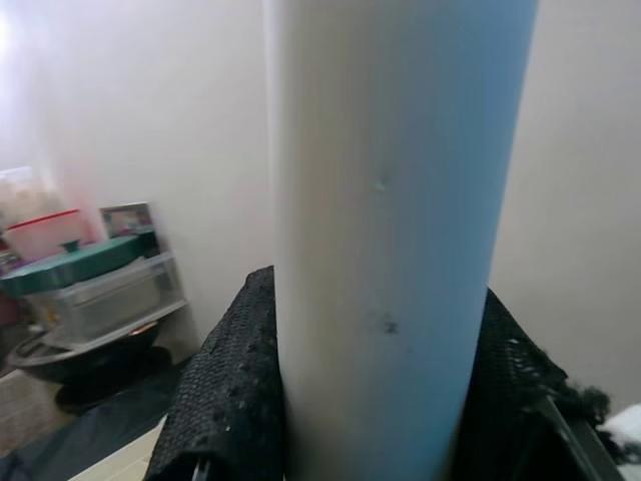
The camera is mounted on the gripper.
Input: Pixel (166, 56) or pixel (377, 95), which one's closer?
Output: pixel (377, 95)
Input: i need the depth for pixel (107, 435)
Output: ~802 mm
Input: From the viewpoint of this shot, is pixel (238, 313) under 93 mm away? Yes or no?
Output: yes
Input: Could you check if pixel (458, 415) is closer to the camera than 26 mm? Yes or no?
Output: no
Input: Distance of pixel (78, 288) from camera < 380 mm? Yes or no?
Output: no
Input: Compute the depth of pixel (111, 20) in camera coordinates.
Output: ~828 mm
